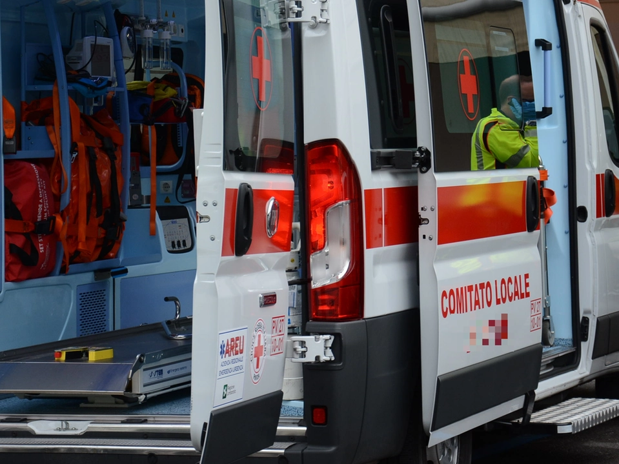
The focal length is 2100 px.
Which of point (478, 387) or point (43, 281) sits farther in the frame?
point (43, 281)

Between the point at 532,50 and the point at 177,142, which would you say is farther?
the point at 177,142

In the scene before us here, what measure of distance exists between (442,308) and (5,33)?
5.02 m

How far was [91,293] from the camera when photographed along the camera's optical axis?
39.1 ft

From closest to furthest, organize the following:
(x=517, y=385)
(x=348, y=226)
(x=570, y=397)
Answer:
(x=348, y=226) < (x=517, y=385) < (x=570, y=397)

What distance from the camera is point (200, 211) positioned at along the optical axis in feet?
21.1

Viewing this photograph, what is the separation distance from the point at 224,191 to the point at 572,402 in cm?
496

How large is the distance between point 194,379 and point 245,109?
3.07 feet

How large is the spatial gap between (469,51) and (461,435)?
5.31 ft

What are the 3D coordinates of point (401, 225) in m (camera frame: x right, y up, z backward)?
(0.33, 0.02, -7.48)

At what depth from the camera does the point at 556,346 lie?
36.8ft

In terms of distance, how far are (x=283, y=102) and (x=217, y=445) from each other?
4.23ft

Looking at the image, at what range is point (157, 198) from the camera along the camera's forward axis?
45.7 ft

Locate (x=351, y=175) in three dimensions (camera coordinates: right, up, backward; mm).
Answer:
(140, 189, -7002)

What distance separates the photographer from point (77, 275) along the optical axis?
11649mm

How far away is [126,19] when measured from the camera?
13.2 m

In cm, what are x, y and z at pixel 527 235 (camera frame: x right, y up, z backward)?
(91, -1, -881)

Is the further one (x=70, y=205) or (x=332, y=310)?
(x=70, y=205)

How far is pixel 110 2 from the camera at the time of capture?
1260cm

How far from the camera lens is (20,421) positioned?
8.48 m

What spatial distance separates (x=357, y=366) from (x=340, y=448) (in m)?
0.29

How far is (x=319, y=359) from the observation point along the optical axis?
6946 mm

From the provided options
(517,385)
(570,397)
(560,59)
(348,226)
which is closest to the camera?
(348,226)
